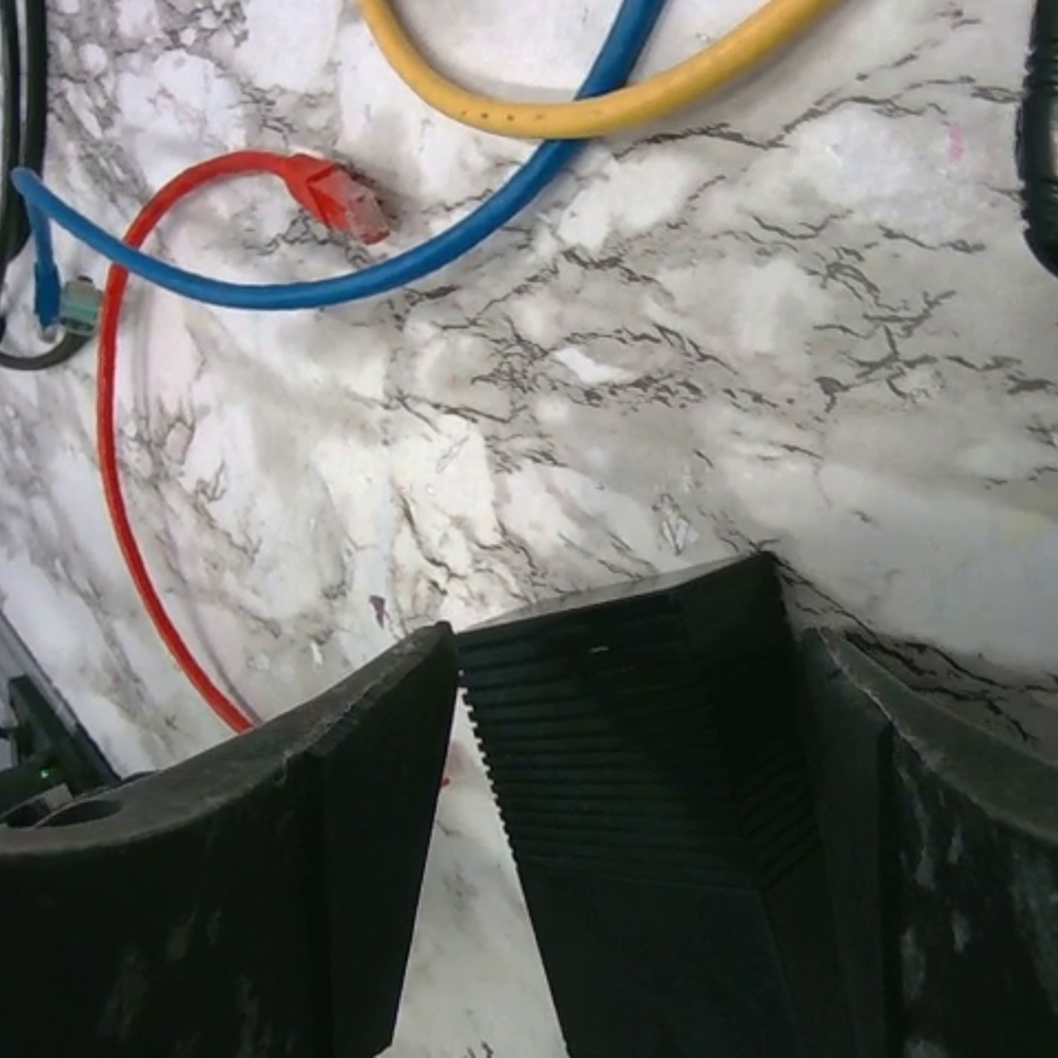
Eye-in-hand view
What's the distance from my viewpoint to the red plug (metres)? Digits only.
0.200

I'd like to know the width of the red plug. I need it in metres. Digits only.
0.013

